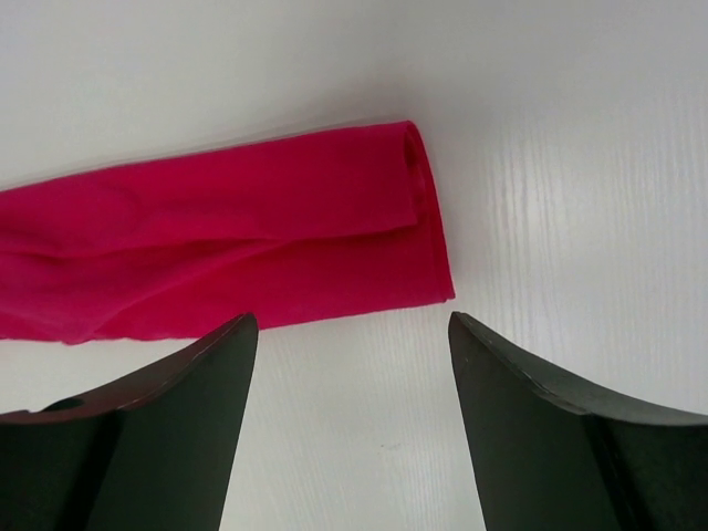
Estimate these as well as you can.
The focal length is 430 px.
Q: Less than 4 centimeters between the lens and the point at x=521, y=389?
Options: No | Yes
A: No
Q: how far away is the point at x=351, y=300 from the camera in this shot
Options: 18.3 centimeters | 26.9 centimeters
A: 26.9 centimeters
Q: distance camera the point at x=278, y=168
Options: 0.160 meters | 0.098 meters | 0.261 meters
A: 0.261 meters
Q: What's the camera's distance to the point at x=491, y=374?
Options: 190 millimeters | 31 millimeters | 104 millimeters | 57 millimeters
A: 104 millimeters
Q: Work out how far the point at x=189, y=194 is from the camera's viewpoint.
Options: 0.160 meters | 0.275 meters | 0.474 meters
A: 0.275 meters
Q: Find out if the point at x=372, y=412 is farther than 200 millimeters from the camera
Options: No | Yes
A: Yes
